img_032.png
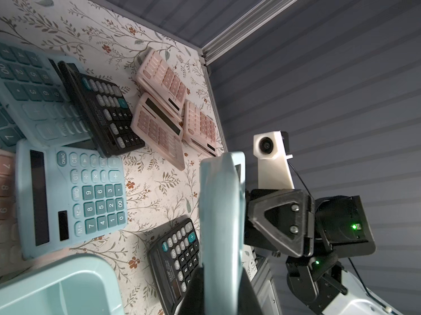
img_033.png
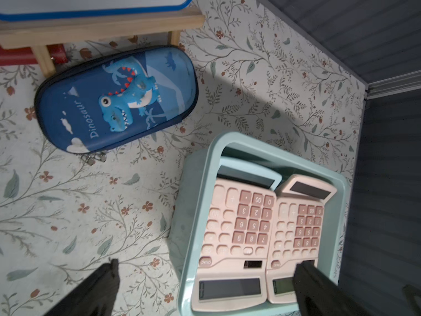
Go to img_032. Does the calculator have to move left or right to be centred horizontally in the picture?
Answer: right
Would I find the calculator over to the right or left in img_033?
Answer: right
